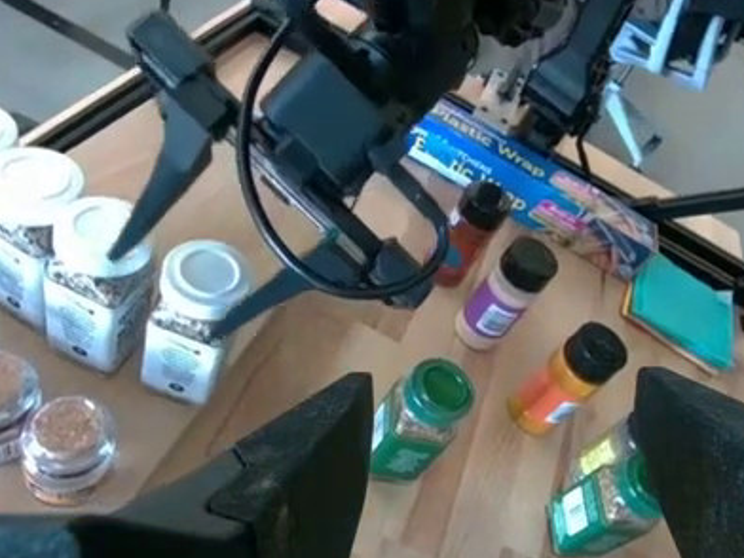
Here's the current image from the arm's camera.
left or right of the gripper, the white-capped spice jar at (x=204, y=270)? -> left
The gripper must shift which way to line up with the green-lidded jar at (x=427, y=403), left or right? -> left
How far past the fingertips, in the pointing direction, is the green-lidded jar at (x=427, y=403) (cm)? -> 23.5cm
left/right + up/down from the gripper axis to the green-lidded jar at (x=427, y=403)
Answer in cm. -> 2.0cm left, 14.1cm down
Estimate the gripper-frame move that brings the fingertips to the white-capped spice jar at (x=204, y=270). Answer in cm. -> 13.5cm left, 4.5cm down, 20.7cm forward
